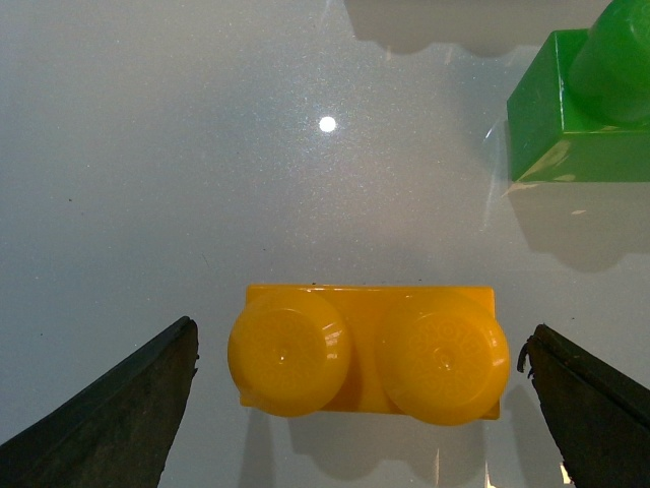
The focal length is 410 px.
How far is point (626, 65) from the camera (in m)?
0.086
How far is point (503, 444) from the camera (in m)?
0.127
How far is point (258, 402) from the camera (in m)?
0.080
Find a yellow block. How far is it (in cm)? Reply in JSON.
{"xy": [416, 351], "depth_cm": 7.5}
